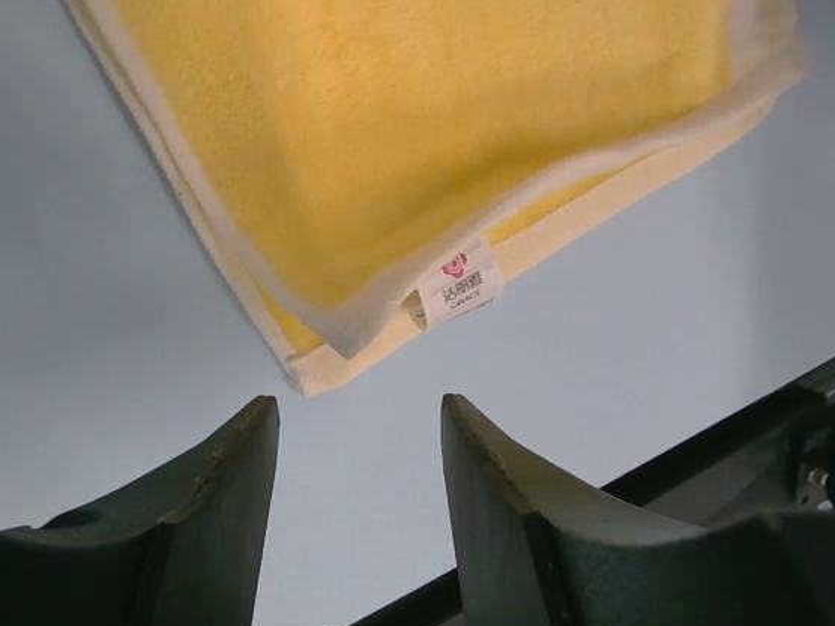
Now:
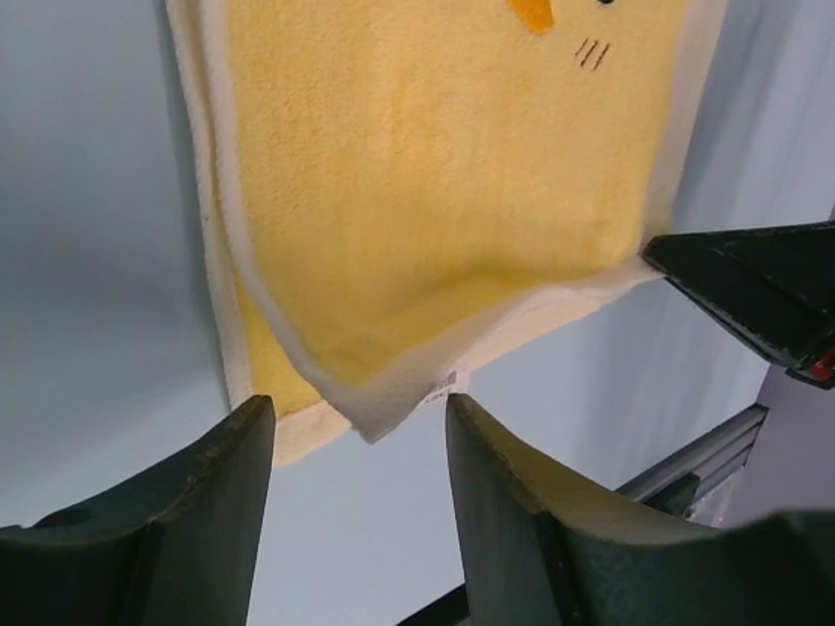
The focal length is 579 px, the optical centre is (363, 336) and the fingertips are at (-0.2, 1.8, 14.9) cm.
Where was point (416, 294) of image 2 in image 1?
[420, 205]
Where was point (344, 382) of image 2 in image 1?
[322, 307]
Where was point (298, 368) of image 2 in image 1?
[283, 305]
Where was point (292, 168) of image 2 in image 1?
[239, 127]
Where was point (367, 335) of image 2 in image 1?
[357, 259]
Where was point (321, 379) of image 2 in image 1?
[304, 310]
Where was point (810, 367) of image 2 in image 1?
out of view
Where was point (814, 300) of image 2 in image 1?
out of view
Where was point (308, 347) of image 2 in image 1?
[290, 284]
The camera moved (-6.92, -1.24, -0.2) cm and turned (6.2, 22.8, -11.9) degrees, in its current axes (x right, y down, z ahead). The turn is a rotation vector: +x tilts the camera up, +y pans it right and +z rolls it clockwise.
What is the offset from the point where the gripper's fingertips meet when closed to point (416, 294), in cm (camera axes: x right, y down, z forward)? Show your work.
Same point in image 1: (420, 205)
Lens distortion: small
Without the rotation = (420, 205) rotated by (-6.2, -22.8, 11.9) degrees = (207, 257)
Disparity in x = 207 - 416 = -209 px
Pixels from centre = 207 - 363 = -156 px
Depth = (focal length × move right - pixels from centre × move ahead) / disparity = (579 × (-6.92) - (-156) × (-0.2)) / (-209) = (-4006.68 - 31.2) / (-209) = -4037.88 / (-209) = 19.3 cm
Right of the camera = (x - centre x) × depth / focal length = (416 - 363) × 19.3 / 579 = 1.8 cm
Down from the camera = (y - centre y) × depth / focal length = (294 - 336) × 19.3 / 579 = -1.4 cm
Offset = (right, down, depth) - fingertips = (1.8, -1.4, 19.3) - (-0.2, 1.8, 14.9) = (2.0, -3.2, 4.4) cm
Between the fingers? no
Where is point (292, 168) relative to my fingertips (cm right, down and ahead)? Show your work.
Same point in image 1: (239, 127)
Lens distortion: small
Without the rotation = (239, 127) rotated by (-6.2, -22.8, 11.9) degrees = (22, 118)
Disparity in x = 22 - 292 = -270 px
Pixels from centre = 22 - 363 = -341 px
Depth = (focal length × move right - pixels from centre × move ahead) / disparity = (579 × (-6.92) - (-341) × (-0.2)) / (-270) = (-4006.68 - 68.2) / (-270) = -4074.88 / (-270) = 15.1 cm
Right of the camera = (x - centre x) × depth / focal length = (292 - 363) × 15.1 / 579 = -1.9 cm
Down from the camera = (y - centre y) × depth / focal length = (168 - 336) × 15.1 / 579 = -4.4 cm
Offset = (right, down, depth) - fingertips = (-1.9, -4.4, 15.1) - (-0.2, 1.8, 14.9) = (-1.7, -6.2, 0.2) cm
Between the fingers? no
